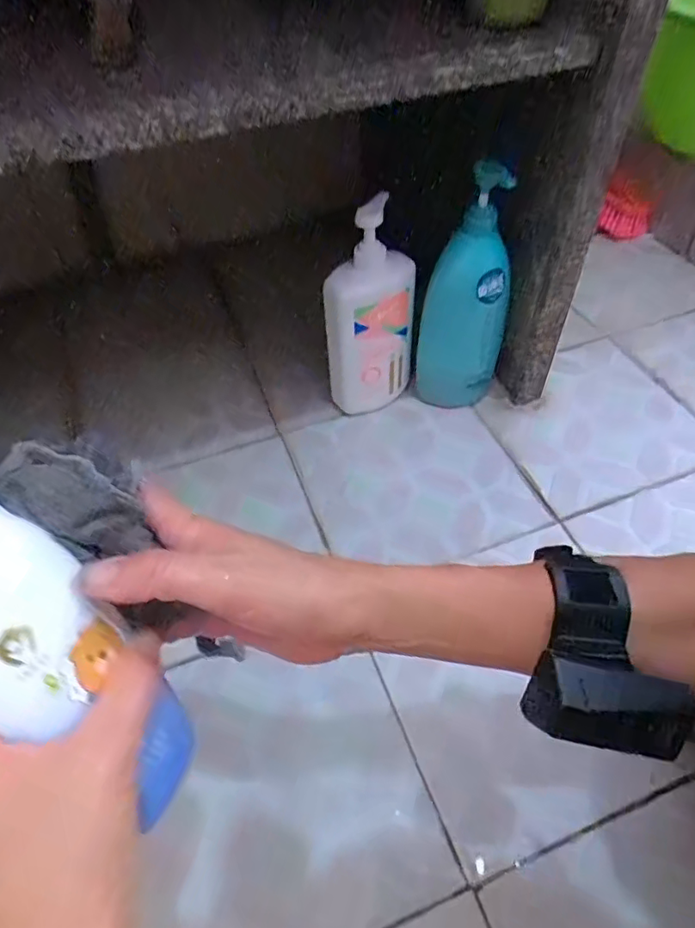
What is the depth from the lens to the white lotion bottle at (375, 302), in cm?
66.0
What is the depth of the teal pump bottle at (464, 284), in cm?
64.6
